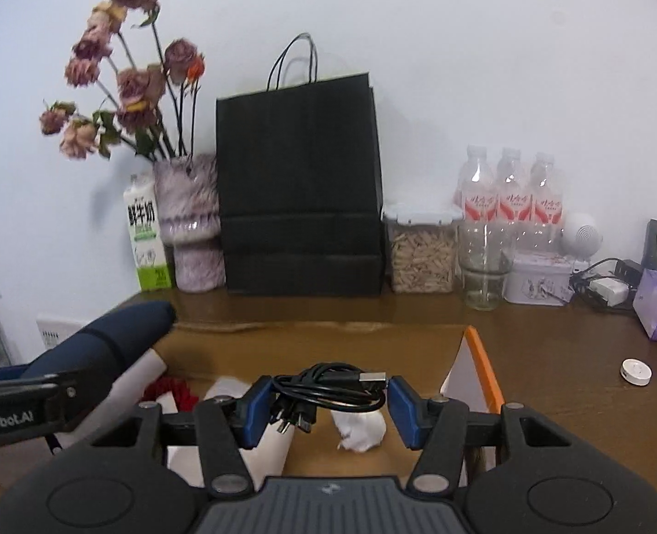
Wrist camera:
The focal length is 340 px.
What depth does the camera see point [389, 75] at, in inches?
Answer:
20.0
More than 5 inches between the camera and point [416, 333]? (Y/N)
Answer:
Y.
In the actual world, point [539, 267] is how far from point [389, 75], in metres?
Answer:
0.387
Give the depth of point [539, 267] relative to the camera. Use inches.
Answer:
16.8
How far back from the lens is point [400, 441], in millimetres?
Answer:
227
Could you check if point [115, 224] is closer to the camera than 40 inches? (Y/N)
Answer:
Y.
